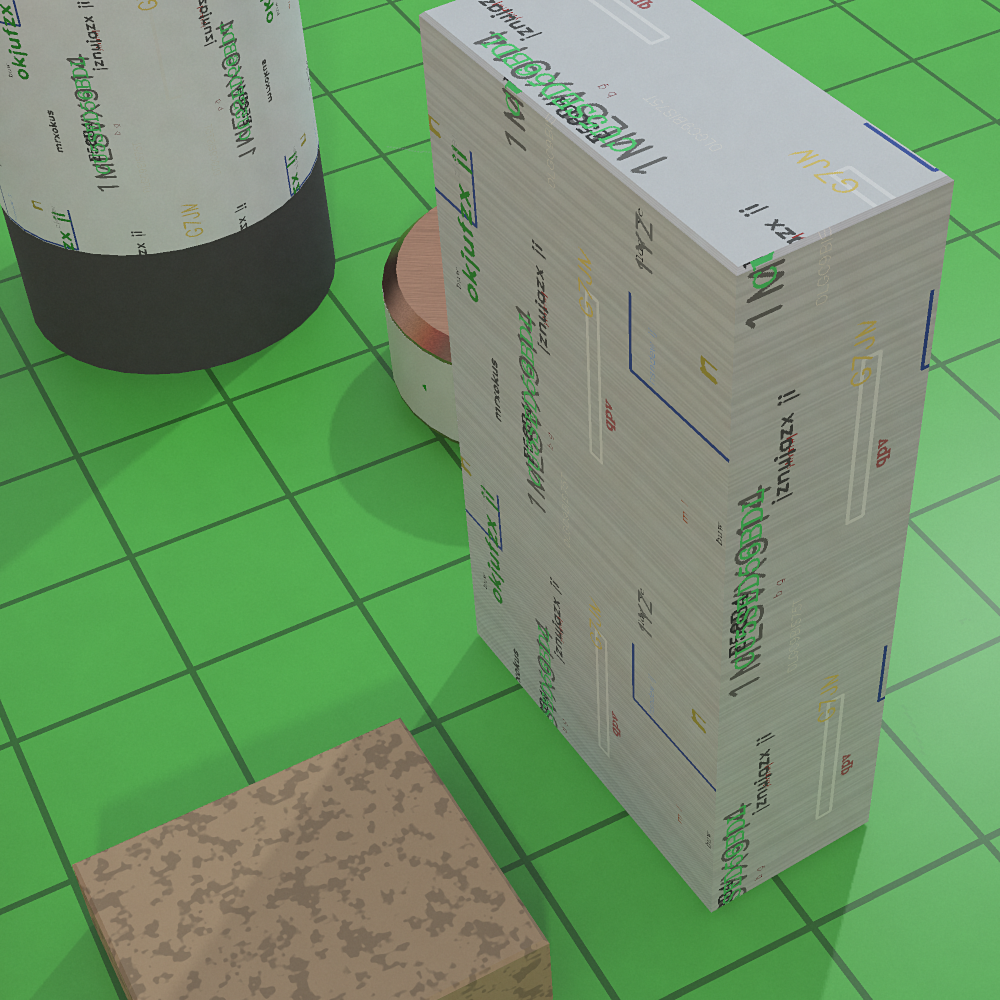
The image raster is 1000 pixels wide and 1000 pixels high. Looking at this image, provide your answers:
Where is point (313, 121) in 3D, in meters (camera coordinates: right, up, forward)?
(-0.050, 0.102, 0.503)

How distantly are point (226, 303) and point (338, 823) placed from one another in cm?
17.6

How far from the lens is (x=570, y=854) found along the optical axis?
0.39m

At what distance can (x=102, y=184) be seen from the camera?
46.6cm

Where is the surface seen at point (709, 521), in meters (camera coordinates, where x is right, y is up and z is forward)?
(0.034, -0.003, 0.304)

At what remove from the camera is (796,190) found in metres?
0.28

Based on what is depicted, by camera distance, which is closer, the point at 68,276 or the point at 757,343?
the point at 757,343

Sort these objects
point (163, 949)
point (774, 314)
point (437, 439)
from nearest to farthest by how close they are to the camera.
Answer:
point (774, 314), point (163, 949), point (437, 439)

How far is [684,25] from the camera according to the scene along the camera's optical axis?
0.31m

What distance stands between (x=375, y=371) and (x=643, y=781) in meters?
0.17

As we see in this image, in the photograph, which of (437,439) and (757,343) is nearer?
(757,343)

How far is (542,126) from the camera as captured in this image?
299 mm

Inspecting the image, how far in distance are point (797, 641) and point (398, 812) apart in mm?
91

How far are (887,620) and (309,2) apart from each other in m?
0.39

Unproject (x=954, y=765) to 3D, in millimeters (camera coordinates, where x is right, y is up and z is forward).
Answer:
(97, -57, 399)

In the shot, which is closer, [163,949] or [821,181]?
[821,181]

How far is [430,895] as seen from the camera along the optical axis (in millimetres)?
357

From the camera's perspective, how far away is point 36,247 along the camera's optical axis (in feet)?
1.61

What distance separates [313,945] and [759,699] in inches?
3.76

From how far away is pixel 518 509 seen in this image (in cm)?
37.7

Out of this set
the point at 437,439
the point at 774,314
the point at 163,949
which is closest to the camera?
the point at 774,314

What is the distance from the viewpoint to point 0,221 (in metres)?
0.56
